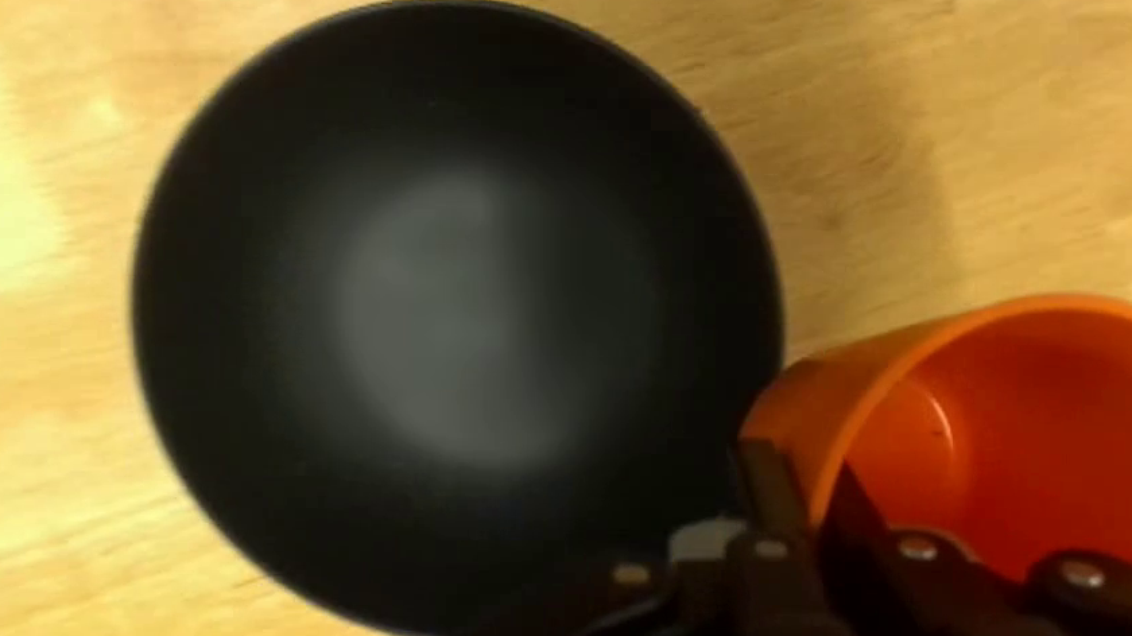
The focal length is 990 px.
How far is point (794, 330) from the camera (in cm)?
33.0
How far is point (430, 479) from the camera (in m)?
0.33
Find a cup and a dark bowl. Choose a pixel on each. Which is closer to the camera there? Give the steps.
Cup: pixel (1042, 429), depth ≈ 20.1 cm
Dark bowl: pixel (461, 297), depth ≈ 32.1 cm
Depths: 20.1 < 32.1
Closer: cup
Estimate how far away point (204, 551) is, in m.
0.34
